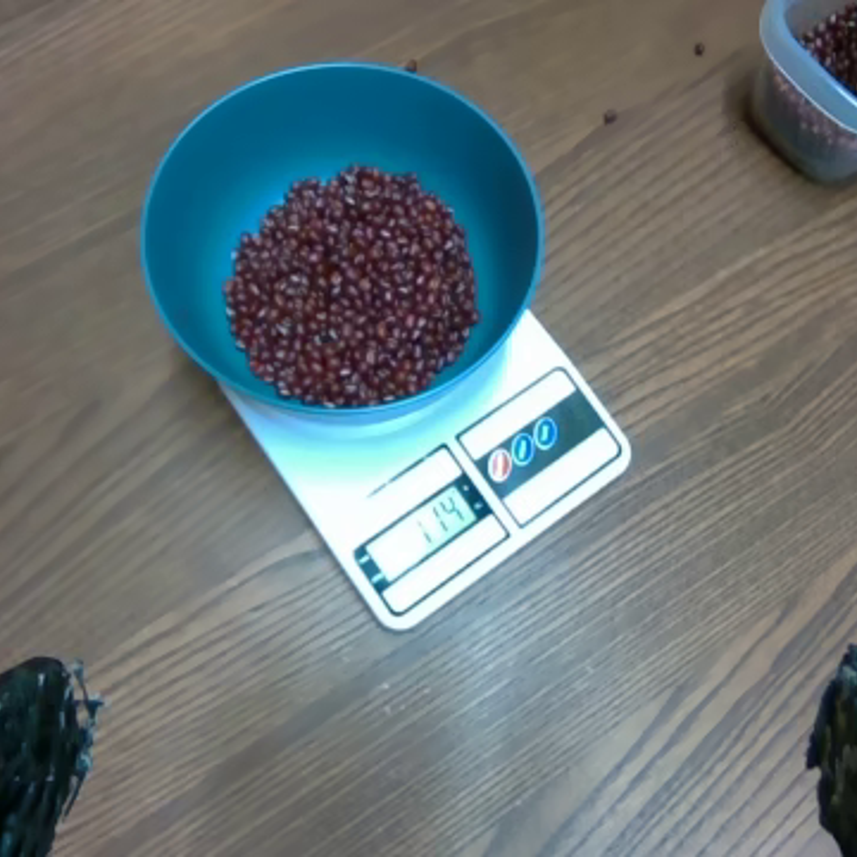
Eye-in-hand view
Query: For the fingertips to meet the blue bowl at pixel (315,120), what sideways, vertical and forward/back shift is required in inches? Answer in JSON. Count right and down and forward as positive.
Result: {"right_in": -2.7, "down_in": -1.7, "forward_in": 12.7}
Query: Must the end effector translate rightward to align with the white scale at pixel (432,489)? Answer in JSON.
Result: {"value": false}
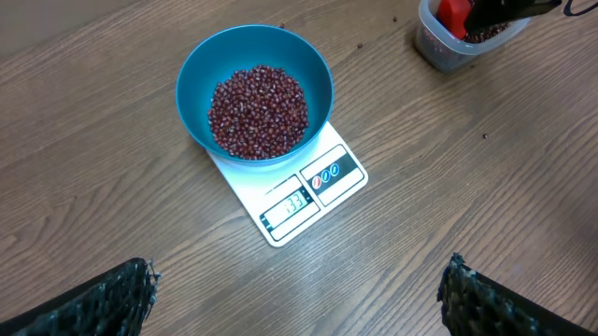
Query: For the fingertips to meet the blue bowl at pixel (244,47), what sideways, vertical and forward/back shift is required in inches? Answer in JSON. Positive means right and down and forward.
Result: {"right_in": -2.7, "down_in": -1.7, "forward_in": 12.7}
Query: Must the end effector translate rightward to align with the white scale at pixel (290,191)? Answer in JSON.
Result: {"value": false}
